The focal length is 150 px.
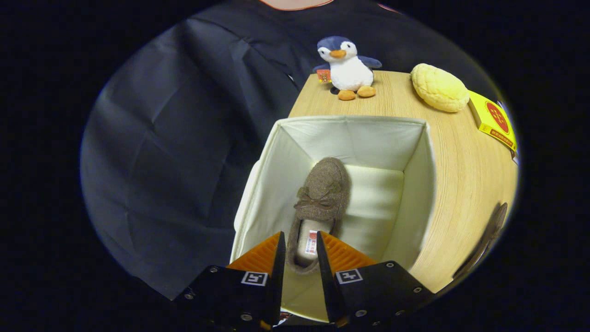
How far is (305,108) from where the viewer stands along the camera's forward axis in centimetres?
45.2

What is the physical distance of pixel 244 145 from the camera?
0.707m

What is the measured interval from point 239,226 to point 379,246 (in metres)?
0.237

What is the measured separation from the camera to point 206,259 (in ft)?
1.543

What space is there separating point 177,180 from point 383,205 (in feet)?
2.149

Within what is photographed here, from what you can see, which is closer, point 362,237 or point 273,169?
point 273,169

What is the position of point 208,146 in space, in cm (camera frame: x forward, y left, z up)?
(54.3, 37.9, 12.3)

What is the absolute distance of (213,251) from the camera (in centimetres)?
51.0

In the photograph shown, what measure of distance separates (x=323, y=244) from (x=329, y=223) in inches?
4.38

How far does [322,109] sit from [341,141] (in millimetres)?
272

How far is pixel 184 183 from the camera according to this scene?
1.524ft

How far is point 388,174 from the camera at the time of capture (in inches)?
9.76

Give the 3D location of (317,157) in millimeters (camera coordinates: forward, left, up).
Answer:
(280, -34, 32)

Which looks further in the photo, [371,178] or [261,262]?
[371,178]

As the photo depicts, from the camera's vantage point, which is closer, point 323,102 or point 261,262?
point 261,262

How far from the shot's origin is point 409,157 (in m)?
0.176

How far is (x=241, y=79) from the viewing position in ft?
1.883
